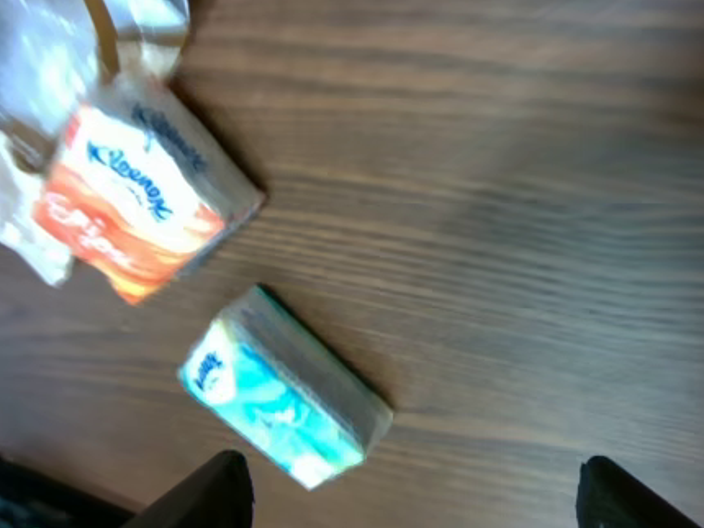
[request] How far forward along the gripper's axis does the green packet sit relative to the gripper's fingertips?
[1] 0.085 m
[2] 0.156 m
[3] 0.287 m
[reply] 1
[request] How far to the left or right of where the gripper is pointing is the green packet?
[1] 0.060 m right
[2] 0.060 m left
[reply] 2
